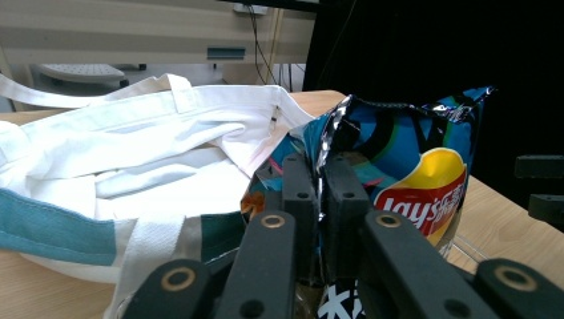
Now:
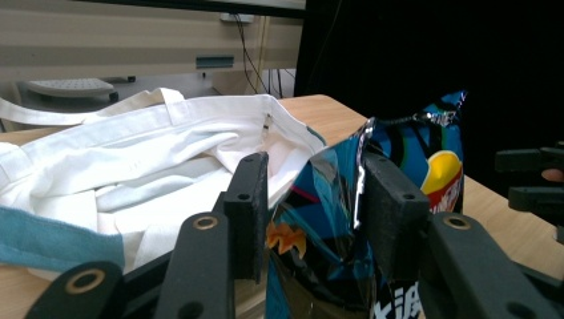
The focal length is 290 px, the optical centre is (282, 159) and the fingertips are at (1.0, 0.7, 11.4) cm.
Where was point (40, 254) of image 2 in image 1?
[27, 238]
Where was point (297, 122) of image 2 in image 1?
[307, 116]
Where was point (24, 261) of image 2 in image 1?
[12, 244]
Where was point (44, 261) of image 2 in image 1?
[31, 245]
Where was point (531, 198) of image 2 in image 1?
[554, 207]
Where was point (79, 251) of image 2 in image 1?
[68, 237]
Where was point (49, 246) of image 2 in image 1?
[38, 230]
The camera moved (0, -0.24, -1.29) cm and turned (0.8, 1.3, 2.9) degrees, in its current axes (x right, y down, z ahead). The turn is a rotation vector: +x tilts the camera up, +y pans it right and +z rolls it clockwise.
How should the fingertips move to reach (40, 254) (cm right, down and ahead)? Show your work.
Match in image 1: (27, 238)
Lens distortion: small
Without the rotation = (27, 238) rotated by (-0.8, -1.3, -2.9) degrees = (19, 257)
Parallax in x = 19 - 40 = -21 px
Pixels from centre = 19 - 282 = -263 px
Depth = (focal length * move right - pixels from centre * move ahead) / parallax = (290 * 0 - (-263) * (-1.29)) / (-21) = (0 - 339.27) / (-21) = -339.27 / (-21) = 16.2 cm
Right of the camera ≈ -13.7 cm
Down from the camera ≈ 5.3 cm
From the fingertips = (right, down, depth) - fingertips = (-13.7, 5.3, 16.2) - (1.0, 0.7, 11.4) = (-14.7, 4.6, 4.8) cm
Between the fingers? no
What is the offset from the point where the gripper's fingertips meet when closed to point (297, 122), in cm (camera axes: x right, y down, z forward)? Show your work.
Match in image 1: (307, 116)
Lens distortion: small
Without the rotation = (307, 116) rotated by (-0.8, -1.3, -2.9) degrees = (298, 119)
Parallax in y = 119 - 122 = -3 px, too small to triangulate
Estimated depth ≈ 34.9 cm
Right of the camera = (x - centre x) * depth / focal length = (297 - 282) * 34.9 / 290 = 1.8 cm
Down from the camera = (y - centre y) * depth / focal length = (122 - 159) * 34.9 / 290 = -4.5 cm
From the fingertips = (right, down, depth) - fingertips = (1.8, -4.5, 34.9) - (1.0, 0.7, 11.4) = (0.8, -5.2, 23.5) cm
Between the fingers? no
